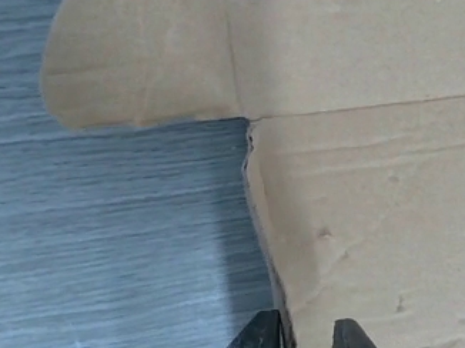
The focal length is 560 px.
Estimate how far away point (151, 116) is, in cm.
15.3
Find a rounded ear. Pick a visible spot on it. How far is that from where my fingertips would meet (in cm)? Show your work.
Where the fingertips would meet: at (300, 318), depth ≈ 14.9 cm
Rounded ear: at (139, 53), depth ≈ 14.6 cm
Forward = object depth − fingertip depth = 14.6 − 14.9 = -0.3 cm
Right of the fingertips ≈ -4.2 cm
Down from the fingertips ≈ -7.0 cm
Distance = √(forward² + right² + down²) = √((-0.3)² + (-4.2)² + (-7.0)²) = 8.2 cm
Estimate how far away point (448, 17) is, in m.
0.166
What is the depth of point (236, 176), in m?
0.195
